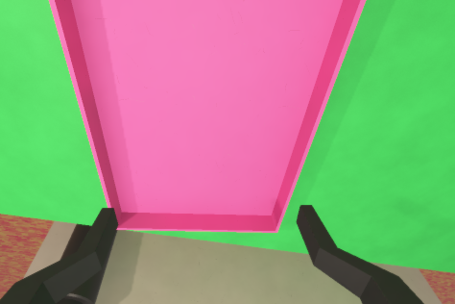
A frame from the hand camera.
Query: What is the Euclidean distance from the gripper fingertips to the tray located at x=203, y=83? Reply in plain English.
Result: The gap from the gripper tips to the tray located at x=203, y=83 is around 4.8 in.
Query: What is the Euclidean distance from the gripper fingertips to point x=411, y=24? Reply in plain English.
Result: The gap from the gripper tips to point x=411, y=24 is around 8.5 in.
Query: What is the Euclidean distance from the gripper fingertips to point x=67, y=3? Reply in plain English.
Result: The gap from the gripper tips to point x=67, y=3 is around 6.8 in.
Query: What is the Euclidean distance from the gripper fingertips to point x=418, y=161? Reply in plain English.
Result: The gap from the gripper tips to point x=418, y=161 is around 10.9 in.
